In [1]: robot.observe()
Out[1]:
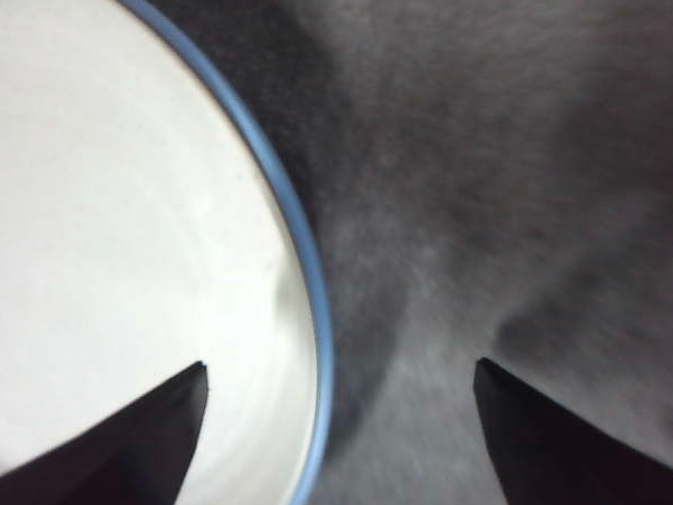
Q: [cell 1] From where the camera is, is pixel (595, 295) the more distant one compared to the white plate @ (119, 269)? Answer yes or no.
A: no
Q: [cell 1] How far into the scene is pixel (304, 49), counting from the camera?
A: around 12.2 centimetres
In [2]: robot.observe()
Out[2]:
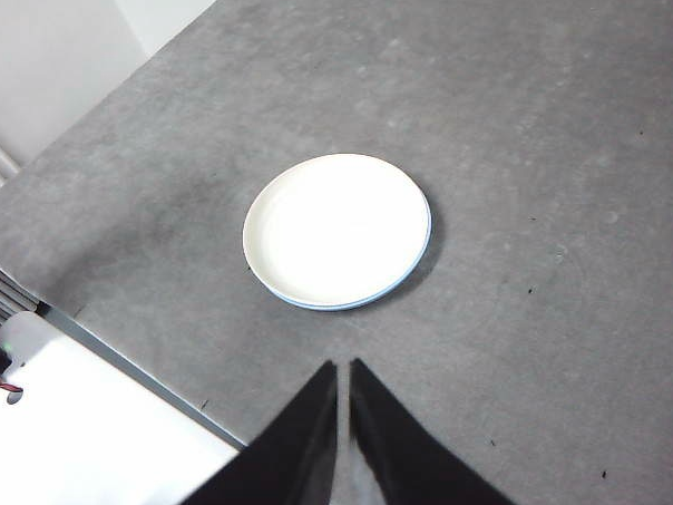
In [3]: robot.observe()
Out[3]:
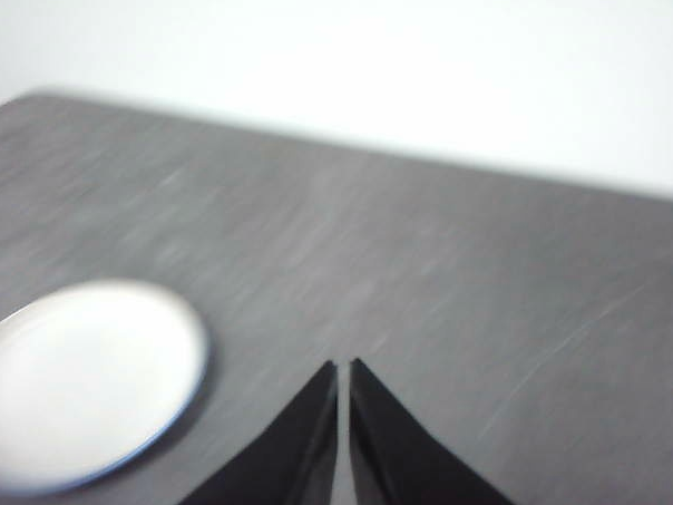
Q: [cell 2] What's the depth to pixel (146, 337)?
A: around 55.2 centimetres
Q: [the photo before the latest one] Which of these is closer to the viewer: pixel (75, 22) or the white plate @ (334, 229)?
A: the white plate @ (334, 229)
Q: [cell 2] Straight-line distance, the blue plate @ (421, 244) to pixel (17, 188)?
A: around 63.8 centimetres
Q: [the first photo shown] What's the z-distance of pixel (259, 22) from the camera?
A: around 12.4 centimetres
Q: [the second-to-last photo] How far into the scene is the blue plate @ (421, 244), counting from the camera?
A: around 50.2 centimetres
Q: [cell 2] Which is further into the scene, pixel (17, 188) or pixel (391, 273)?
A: pixel (17, 188)
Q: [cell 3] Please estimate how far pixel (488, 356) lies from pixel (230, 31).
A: around 62.9 centimetres
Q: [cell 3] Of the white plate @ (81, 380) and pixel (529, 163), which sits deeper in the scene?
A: pixel (529, 163)
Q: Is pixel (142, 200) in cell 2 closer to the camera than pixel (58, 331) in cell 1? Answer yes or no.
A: no
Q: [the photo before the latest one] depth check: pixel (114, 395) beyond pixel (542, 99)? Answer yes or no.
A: no
